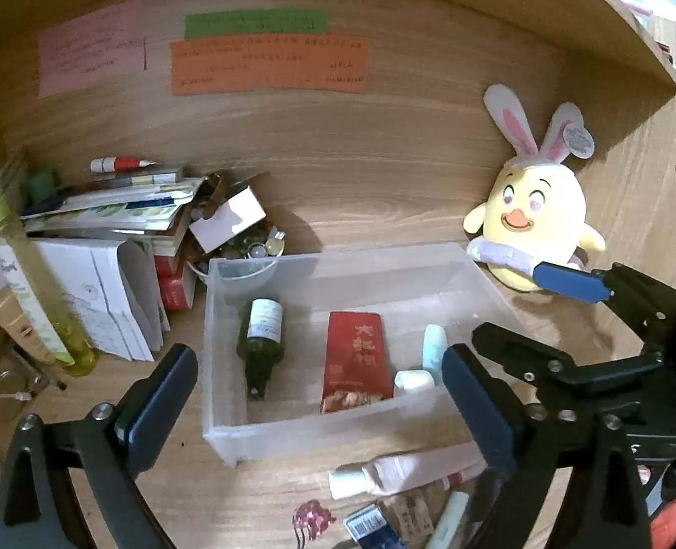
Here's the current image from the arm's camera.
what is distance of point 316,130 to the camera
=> Approximately 32 centimetres.
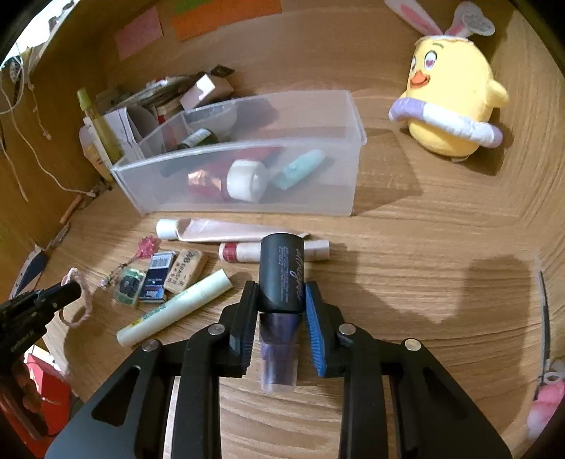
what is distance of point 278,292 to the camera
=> Approximately 11 centimetres.
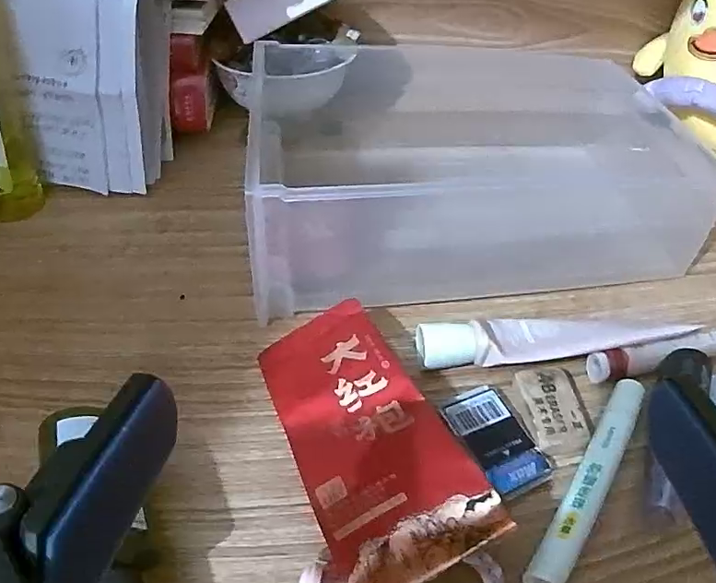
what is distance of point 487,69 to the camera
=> Approximately 35 centimetres.
